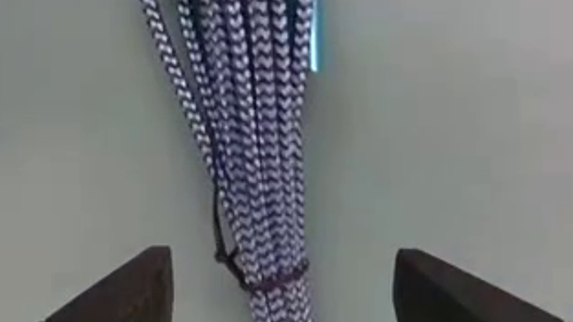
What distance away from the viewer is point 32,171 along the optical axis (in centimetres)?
12.0

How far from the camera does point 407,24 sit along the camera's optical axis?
0.387 feet

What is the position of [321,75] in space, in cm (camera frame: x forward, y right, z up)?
(12.0, 0.7, 1.7)

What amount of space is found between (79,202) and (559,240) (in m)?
0.101

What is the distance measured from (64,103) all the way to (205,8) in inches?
1.40

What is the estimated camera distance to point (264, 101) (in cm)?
11.2

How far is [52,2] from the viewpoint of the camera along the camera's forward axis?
113 mm

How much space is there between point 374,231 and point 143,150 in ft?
0.168

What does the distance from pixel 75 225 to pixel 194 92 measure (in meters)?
0.039

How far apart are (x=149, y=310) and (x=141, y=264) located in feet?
0.046

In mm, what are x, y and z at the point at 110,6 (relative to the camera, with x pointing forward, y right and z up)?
(114, -35, 30)

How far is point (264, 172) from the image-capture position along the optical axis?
11.5 cm

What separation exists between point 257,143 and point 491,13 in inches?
2.03

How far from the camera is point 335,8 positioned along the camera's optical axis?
0.384ft

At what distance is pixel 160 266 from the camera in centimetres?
9.4

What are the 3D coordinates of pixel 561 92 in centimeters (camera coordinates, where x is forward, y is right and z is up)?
(12.2, 5.4, 1.3)

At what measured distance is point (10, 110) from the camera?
117 mm

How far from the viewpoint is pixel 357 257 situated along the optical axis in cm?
12.9
